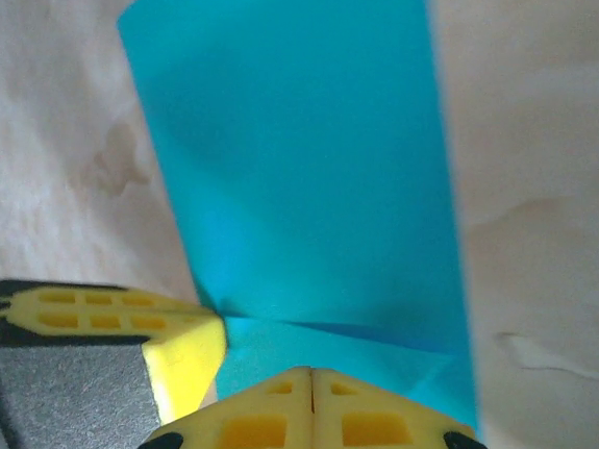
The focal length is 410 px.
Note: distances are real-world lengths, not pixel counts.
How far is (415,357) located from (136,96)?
12.9 cm

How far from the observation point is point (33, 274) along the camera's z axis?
0.936ft

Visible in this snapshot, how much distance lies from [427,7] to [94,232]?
0.183 m

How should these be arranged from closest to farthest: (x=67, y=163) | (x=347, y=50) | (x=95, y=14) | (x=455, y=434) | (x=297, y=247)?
(x=455, y=434) → (x=347, y=50) → (x=297, y=247) → (x=95, y=14) → (x=67, y=163)

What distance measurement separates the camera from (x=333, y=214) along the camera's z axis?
10.4 centimetres

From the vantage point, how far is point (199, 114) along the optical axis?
130 mm

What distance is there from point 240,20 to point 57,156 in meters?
0.150

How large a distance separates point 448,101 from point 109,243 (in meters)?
0.167

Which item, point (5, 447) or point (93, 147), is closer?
point (5, 447)

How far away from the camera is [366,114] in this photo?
0.301 feet

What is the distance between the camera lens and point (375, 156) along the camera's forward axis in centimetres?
9.2

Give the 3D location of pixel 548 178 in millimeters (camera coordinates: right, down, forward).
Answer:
(44, -8, 71)

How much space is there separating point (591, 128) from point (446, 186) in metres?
0.026

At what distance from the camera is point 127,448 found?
0.361 feet

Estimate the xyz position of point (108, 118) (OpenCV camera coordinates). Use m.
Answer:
(-0.077, -0.043, 0.168)

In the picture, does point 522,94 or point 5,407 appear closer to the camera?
point 522,94

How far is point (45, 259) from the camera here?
262 millimetres

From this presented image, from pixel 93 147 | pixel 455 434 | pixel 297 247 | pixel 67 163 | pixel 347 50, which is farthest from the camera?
pixel 67 163

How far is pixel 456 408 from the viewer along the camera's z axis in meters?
0.092

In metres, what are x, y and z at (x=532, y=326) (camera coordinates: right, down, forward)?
(0.045, 0.020, 0.078)

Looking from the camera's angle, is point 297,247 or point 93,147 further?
point 93,147

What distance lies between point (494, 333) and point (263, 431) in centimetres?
5.0

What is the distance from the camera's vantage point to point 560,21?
65 millimetres
